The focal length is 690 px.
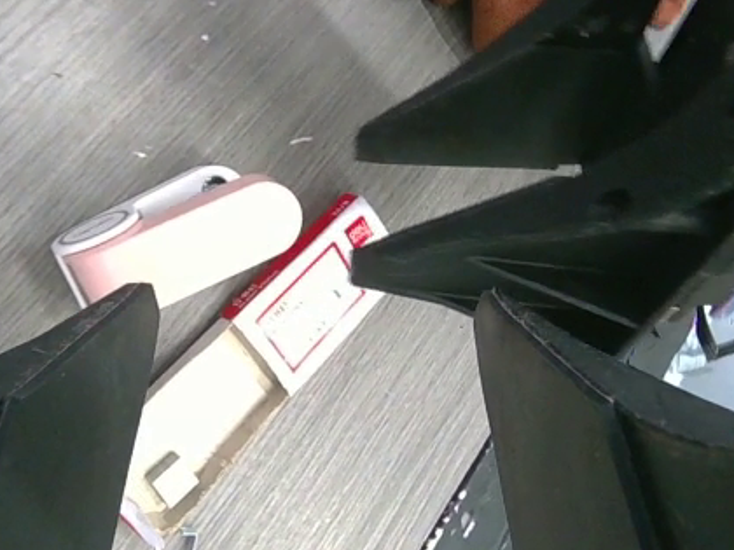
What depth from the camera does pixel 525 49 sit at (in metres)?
0.19

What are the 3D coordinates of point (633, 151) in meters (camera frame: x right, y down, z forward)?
(0.057, -0.027, 0.149)

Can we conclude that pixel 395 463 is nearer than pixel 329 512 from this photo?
No

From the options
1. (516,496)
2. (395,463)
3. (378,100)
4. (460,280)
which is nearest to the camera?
(516,496)

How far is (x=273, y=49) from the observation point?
23.4 cm

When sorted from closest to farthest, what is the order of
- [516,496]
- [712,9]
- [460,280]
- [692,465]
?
[692,465]
[516,496]
[712,9]
[460,280]

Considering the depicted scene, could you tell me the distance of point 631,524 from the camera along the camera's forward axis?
80 millimetres

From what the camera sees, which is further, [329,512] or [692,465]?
[329,512]

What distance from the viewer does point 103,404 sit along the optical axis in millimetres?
113

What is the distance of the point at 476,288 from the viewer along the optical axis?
0.643 feet

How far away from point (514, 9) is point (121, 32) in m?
0.15

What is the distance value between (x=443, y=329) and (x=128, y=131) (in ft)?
0.54

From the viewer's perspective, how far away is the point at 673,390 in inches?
3.78

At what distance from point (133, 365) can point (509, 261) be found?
10.1 centimetres

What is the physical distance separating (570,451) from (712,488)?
0.03m

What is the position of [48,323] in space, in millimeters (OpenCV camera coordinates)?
(-95, 15, 199)

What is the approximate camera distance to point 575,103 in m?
0.21

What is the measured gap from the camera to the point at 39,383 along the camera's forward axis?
8.9cm

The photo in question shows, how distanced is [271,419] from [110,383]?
145 mm

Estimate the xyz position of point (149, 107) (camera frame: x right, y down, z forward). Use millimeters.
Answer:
(-68, -53, 208)

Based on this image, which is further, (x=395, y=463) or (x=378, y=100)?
(x=395, y=463)

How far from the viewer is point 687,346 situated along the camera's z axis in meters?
0.45

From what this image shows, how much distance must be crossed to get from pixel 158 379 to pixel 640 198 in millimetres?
154
